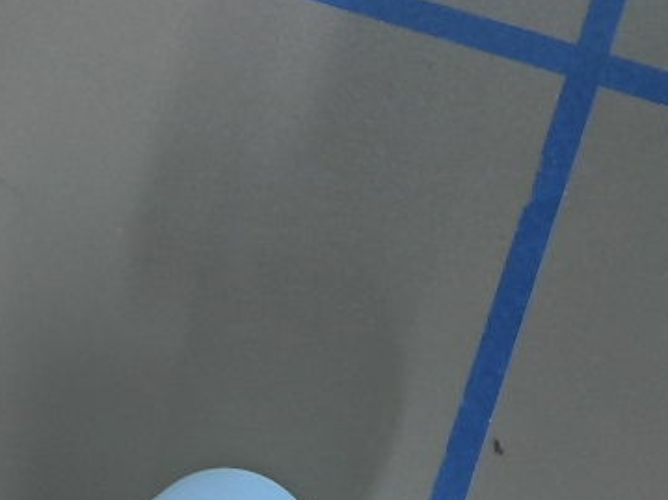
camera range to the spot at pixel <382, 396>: 27.1 centimetres
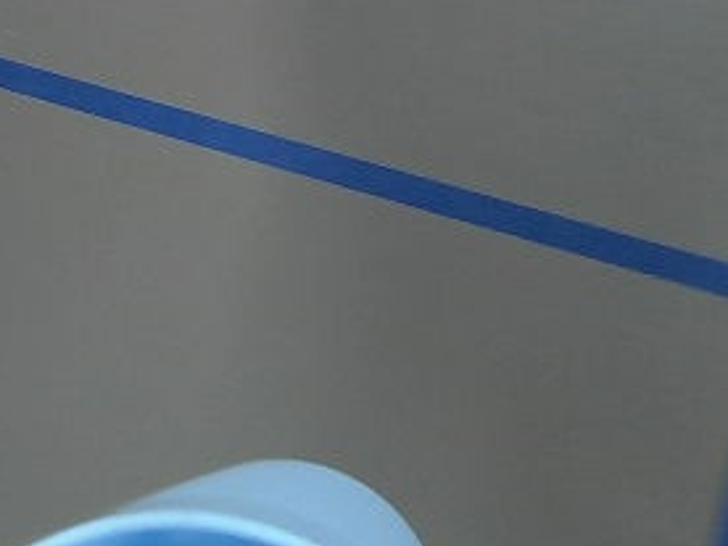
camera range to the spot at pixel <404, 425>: 38.9 centimetres
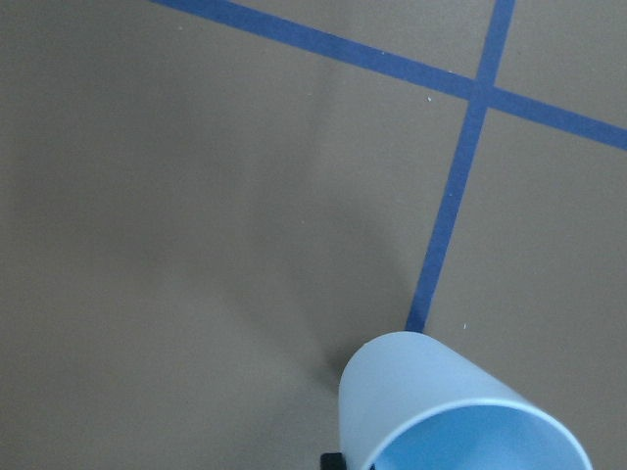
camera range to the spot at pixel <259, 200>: 21.1 centimetres
